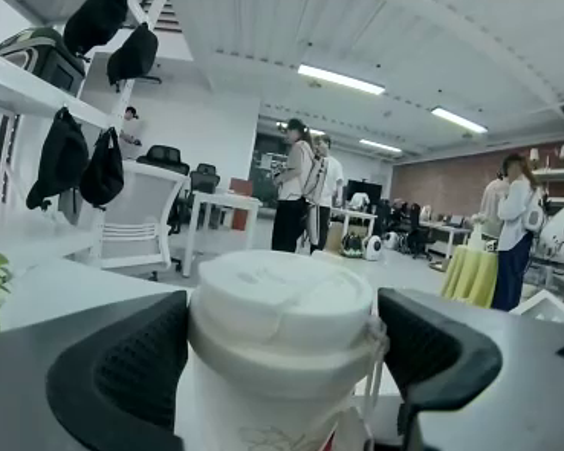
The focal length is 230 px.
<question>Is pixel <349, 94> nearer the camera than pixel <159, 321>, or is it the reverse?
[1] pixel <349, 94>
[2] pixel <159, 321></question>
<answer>2</answer>
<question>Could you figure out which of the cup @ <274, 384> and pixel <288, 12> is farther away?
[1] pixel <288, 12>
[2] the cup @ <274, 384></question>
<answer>1</answer>
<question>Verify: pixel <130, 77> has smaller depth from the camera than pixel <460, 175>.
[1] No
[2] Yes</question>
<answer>2</answer>
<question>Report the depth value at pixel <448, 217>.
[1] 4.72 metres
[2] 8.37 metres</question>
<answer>1</answer>
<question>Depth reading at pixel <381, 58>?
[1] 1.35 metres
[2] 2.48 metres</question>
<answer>2</answer>
